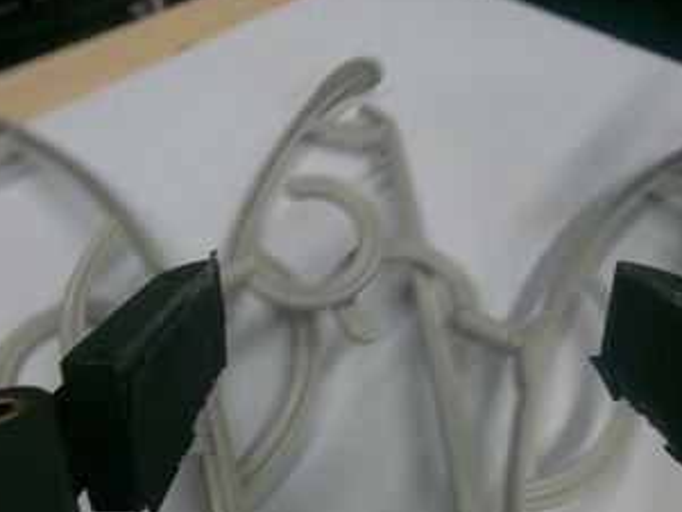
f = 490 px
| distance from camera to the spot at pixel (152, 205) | 0.280 m |
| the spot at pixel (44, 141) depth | 0.290 m |
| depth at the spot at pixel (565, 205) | 0.291 m |
